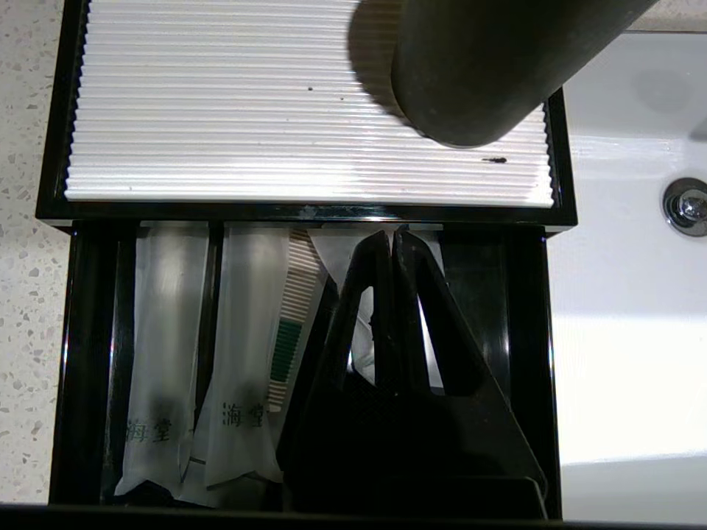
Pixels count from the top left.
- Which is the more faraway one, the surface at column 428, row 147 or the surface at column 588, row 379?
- The surface at column 588, row 379.
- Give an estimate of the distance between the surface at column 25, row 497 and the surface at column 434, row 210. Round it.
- 23 cm.
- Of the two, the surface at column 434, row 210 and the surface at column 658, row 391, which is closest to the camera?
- The surface at column 434, row 210.
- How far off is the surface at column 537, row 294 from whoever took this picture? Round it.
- 22 cm.
